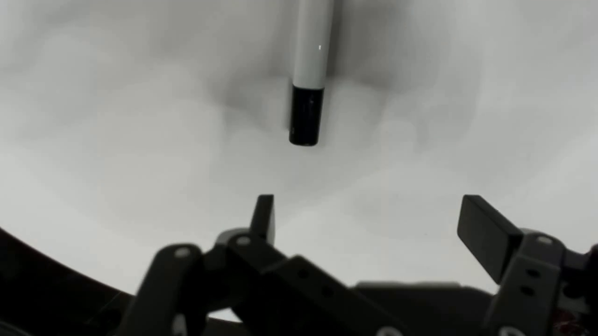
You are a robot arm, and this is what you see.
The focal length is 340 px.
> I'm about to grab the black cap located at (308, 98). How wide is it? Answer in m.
~0.018 metres
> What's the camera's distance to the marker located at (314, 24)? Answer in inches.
~7.5 inches
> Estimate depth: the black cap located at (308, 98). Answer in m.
~0.205 metres
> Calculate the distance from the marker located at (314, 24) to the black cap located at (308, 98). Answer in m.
~0.041 metres
